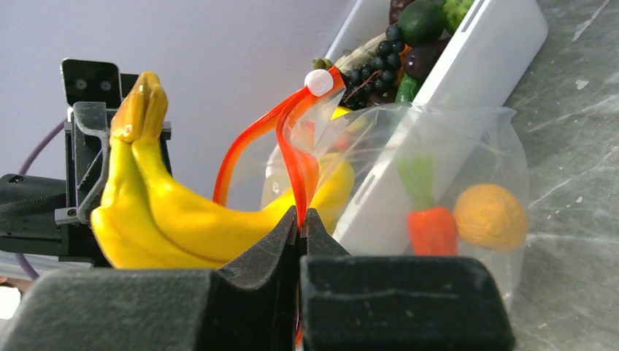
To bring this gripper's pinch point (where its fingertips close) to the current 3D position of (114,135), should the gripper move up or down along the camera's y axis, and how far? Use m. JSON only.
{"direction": "up", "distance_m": 0.038}

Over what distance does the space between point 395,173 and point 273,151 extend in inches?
13.06

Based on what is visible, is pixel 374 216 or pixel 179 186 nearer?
pixel 179 186

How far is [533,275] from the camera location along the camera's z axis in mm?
316

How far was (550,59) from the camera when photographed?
15.24 inches

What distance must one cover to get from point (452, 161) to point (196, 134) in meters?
0.46

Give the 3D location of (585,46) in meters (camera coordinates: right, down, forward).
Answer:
(0.311, -0.146, 0.360)

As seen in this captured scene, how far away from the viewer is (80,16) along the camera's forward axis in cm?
47.8

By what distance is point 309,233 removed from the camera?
110mm

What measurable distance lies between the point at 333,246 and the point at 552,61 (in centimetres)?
43.4

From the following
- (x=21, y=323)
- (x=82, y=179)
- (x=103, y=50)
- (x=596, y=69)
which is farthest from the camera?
(x=103, y=50)

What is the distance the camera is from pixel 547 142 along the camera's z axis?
1.161 ft

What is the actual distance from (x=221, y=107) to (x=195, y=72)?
0.08 m

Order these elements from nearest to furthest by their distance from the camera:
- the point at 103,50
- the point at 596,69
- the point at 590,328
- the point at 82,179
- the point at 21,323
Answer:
1. the point at 21,323
2. the point at 82,179
3. the point at 590,328
4. the point at 596,69
5. the point at 103,50

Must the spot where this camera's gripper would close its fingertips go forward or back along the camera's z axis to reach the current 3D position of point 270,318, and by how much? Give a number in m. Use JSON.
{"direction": "back", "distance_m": 0.094}

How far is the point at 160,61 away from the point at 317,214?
1.690 feet

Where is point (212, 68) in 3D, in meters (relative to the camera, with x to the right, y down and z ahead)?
(-0.182, -0.186, 0.558)

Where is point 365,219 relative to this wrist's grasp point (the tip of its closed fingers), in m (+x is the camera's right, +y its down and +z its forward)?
(0.062, 0.032, 0.204)

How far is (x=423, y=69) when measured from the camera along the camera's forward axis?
376mm

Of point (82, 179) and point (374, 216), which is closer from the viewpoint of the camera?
point (82, 179)

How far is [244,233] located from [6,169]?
24.82 inches

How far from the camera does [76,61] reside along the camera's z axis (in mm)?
263

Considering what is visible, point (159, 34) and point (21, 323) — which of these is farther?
point (159, 34)

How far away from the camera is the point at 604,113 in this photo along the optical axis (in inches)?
12.57

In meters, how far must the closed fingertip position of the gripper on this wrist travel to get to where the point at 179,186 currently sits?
0.06

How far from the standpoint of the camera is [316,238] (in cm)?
10.5

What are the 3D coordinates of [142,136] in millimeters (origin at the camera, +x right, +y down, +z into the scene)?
(-87, -19, 159)
